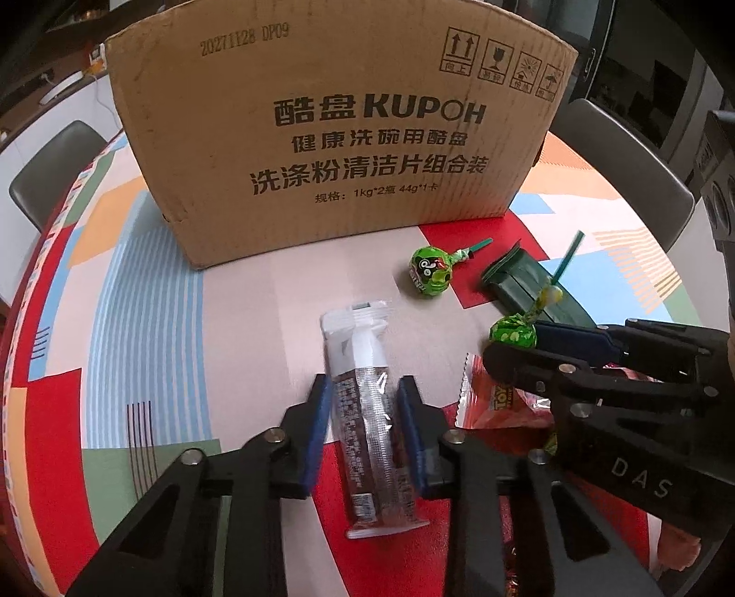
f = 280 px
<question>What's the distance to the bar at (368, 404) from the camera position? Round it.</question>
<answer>~11 cm</answer>
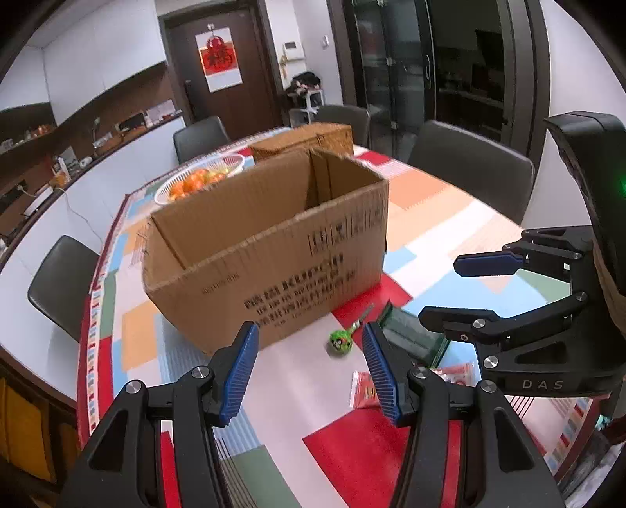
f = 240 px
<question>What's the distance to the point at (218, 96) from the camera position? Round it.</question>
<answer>~176 cm</answer>
